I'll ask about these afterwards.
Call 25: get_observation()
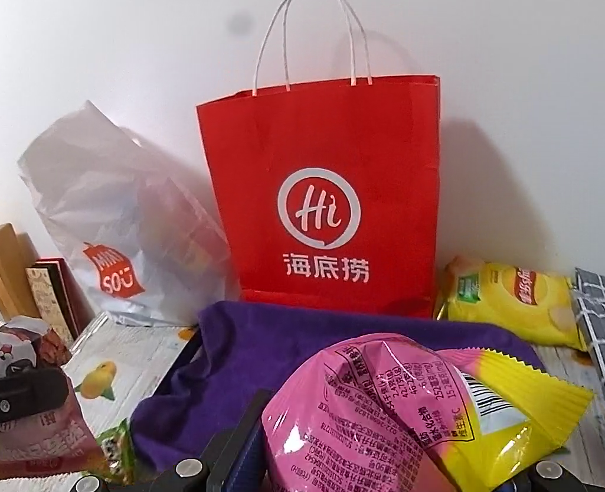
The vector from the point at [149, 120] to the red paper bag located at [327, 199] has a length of 34.5 cm.
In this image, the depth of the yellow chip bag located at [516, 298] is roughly 35.4 cm.
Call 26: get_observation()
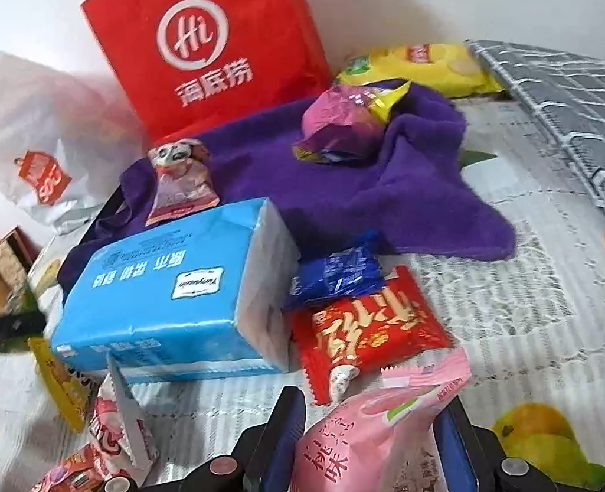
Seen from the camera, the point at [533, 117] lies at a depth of 24.5 cm.
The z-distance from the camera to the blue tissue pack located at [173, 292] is 16.9 cm.
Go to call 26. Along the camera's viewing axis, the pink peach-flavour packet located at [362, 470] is 7.4 cm out.
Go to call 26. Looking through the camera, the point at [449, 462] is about 7.7 cm away.
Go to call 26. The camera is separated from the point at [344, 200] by 20.9 cm.
